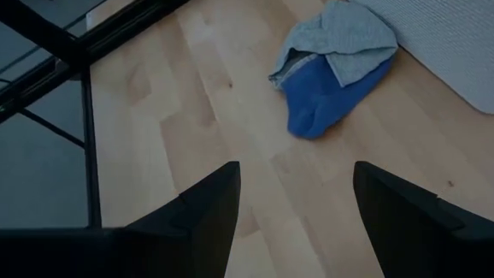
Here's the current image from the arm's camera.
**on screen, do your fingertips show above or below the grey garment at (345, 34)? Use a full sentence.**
In the camera image, the fingertips are below the grey garment at (345, 34).

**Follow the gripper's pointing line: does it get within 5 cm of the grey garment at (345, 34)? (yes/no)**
no

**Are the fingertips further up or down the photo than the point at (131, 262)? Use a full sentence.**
The fingertips are further up in the photo.

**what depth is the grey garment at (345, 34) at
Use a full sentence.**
Looking through the camera, the grey garment at (345, 34) is about 35.9 cm away.

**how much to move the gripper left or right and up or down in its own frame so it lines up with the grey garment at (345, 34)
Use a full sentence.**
In the end effector's frame, pointing the fingers straight at the grey garment at (345, 34) calls for a shift of 8.8 cm right and 4.0 cm up.

